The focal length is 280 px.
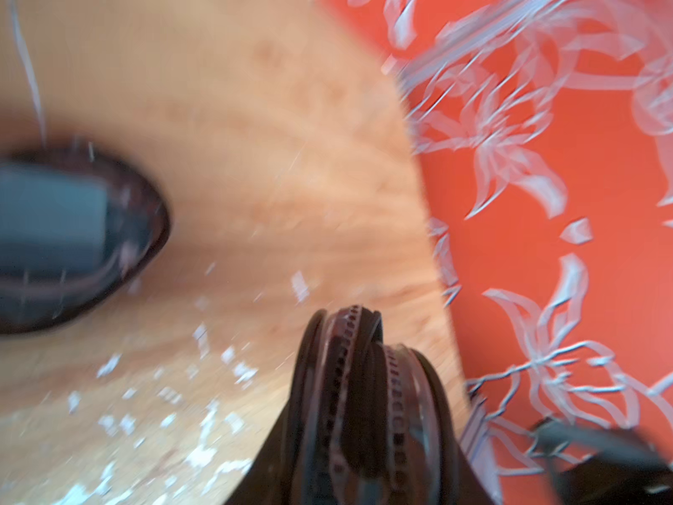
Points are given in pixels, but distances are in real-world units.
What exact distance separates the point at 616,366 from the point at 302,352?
2.129 feet

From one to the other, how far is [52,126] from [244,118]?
0.147 m

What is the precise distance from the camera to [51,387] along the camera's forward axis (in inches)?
6.81

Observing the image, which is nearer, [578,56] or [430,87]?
[578,56]

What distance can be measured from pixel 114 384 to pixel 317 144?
12.07 inches

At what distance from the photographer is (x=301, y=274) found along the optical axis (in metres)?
0.316

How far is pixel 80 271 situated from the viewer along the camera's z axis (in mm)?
167

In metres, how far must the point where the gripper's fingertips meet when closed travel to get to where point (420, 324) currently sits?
0.421

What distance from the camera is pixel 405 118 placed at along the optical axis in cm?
64.0

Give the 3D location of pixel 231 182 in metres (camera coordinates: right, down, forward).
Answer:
(-0.097, -0.062, 0.277)

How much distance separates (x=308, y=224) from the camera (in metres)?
0.339

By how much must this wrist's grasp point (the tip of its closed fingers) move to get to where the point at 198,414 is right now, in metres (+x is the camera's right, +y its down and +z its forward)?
(-0.108, 0.061, 0.123)

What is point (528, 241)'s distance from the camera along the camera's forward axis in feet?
1.769

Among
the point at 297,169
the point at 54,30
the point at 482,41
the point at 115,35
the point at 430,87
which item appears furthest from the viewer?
the point at 430,87

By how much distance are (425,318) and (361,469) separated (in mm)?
476

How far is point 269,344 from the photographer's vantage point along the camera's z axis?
0.271 metres

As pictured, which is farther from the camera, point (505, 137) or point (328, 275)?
point (505, 137)

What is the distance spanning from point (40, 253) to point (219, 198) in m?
0.125

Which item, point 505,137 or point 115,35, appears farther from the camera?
point 505,137

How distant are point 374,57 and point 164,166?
1.721 ft

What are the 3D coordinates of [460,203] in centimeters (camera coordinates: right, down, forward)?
(29.0, -10.8, 62.7)

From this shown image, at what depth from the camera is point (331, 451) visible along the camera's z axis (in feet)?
0.222

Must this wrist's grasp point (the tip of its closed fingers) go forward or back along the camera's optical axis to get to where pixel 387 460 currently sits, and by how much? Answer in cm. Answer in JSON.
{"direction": "back", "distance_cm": 3.1}

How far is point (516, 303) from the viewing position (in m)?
0.559

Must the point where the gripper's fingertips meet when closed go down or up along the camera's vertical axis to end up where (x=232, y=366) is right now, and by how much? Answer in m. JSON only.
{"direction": "down", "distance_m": 0.039}

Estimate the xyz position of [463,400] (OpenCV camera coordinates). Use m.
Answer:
(0.258, 0.279, 0.552)

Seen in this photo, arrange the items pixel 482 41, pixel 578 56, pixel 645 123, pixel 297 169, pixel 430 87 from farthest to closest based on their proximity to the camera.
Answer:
pixel 430 87, pixel 482 41, pixel 578 56, pixel 645 123, pixel 297 169
